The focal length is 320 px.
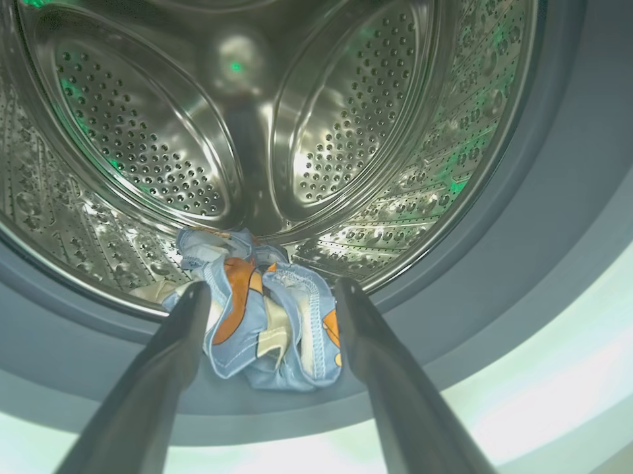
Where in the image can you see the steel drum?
[137,138]

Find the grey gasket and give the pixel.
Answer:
[25,315]

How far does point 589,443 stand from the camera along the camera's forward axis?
0.619 feet

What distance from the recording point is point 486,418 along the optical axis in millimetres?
185

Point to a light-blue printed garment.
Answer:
[269,336]

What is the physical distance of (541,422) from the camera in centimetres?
18.9

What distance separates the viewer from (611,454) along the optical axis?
18.4 centimetres

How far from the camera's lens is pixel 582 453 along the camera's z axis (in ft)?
0.625

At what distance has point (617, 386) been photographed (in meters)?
0.177
